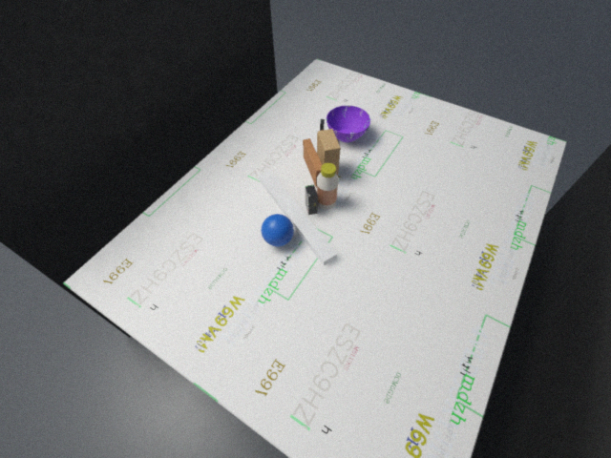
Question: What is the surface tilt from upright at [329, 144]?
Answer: 88°

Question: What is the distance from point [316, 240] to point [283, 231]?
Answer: 7.7 cm

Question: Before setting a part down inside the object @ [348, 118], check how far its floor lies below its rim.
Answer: 5.2 cm

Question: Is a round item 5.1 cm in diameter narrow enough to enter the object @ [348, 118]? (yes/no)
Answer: yes

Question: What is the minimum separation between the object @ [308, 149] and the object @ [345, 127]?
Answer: 6.5 cm

